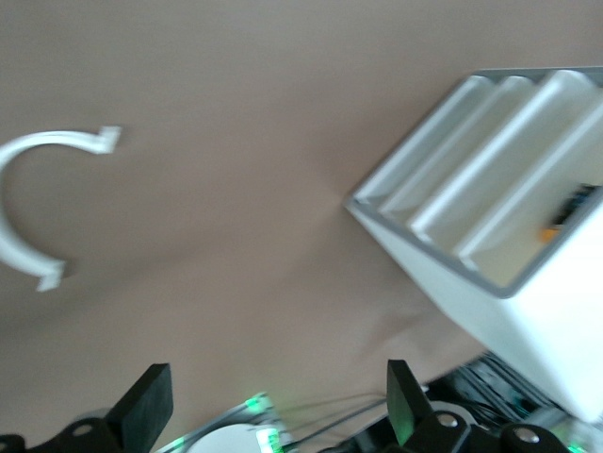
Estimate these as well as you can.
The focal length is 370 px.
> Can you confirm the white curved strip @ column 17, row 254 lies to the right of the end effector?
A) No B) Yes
A)
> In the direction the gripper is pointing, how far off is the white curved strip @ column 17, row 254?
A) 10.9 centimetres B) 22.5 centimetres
B)
